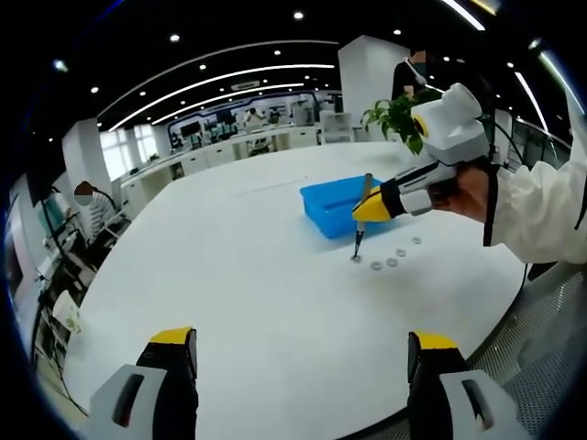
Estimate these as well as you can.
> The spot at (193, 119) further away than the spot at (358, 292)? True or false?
true
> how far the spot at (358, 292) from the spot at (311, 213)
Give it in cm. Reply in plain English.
That's roughly 17 centimetres.
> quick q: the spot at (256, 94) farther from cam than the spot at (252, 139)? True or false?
true
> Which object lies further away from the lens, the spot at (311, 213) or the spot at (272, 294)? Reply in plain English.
It's the spot at (311, 213).
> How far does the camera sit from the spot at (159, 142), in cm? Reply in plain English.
Close to 385 centimetres.
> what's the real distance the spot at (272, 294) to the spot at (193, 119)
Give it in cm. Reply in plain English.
It comes to 602 centimetres.
